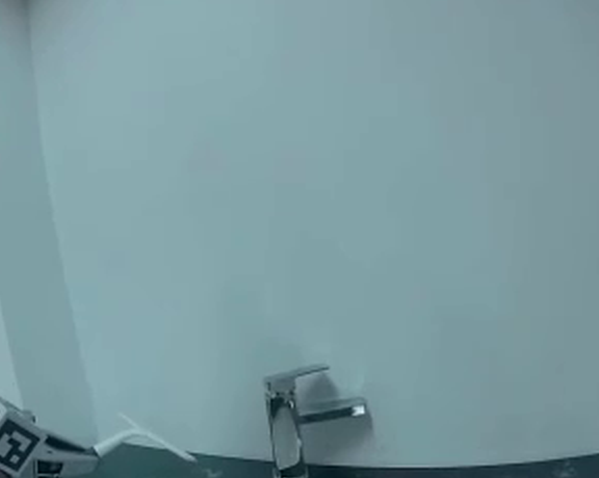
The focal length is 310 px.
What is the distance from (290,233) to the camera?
503 mm

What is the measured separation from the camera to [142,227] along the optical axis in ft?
1.817

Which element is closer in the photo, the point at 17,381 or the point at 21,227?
the point at 17,381

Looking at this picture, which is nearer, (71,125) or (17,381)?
(17,381)

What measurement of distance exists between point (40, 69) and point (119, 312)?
722 millimetres

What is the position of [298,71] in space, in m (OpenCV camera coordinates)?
(0.012, -0.261, 0.518)

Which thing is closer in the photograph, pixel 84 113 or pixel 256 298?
pixel 256 298

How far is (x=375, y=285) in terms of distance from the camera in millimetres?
472

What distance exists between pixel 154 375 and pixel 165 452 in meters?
0.170

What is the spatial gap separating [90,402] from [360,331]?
0.599m

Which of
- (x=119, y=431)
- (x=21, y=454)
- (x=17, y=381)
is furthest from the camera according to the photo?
(x=119, y=431)

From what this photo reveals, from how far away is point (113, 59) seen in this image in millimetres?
611

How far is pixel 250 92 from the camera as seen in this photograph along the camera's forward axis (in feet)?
1.755

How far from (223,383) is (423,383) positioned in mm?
316

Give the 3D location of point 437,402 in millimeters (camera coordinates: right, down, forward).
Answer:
(213, 212, 431)

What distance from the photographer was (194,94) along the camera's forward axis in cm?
55.8

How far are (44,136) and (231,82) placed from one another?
1.653 ft

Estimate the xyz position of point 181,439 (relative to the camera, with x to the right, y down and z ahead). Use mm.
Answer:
(-204, 381, 491)

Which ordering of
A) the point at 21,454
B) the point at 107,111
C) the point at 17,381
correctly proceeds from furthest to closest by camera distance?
the point at 107,111 → the point at 17,381 → the point at 21,454

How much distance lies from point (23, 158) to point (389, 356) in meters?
0.856

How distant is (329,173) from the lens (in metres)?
0.498

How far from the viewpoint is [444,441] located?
41.8 cm

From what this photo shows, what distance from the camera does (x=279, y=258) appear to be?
502 mm
